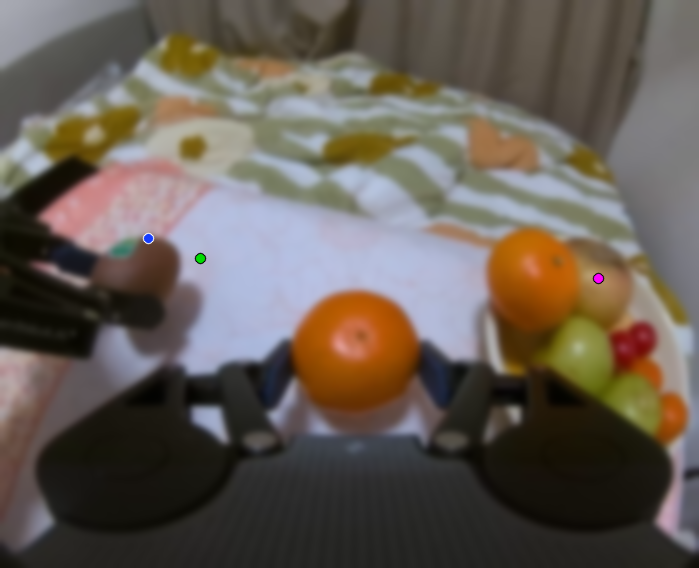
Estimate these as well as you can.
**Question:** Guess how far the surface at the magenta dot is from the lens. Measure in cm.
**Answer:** 16.1cm

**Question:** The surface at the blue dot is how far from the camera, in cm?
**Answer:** 16.8cm

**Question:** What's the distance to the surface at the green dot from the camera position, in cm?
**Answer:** 23.4cm

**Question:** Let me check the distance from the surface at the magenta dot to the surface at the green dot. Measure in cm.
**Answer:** 28.1cm

